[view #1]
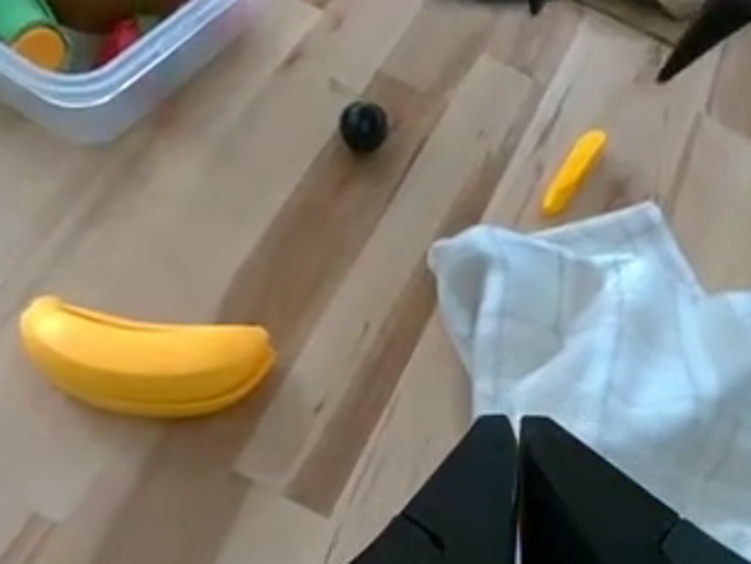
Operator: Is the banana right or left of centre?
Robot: Left.
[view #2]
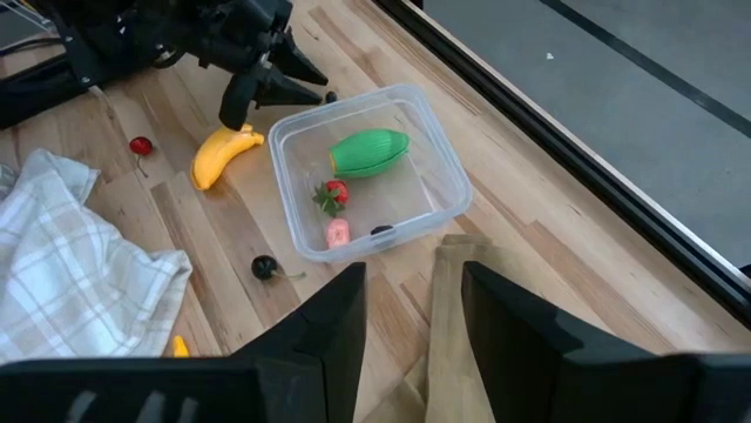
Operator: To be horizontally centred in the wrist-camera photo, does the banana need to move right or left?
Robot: Right.
